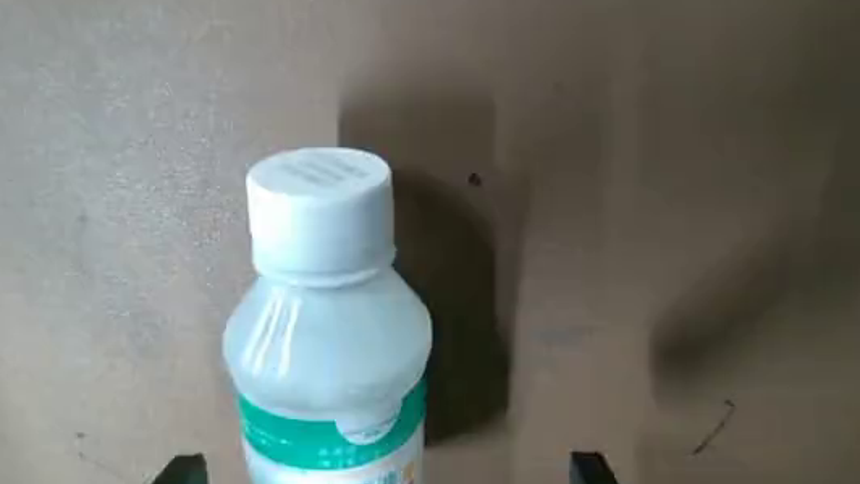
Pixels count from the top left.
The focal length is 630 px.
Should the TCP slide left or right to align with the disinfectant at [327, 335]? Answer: Left
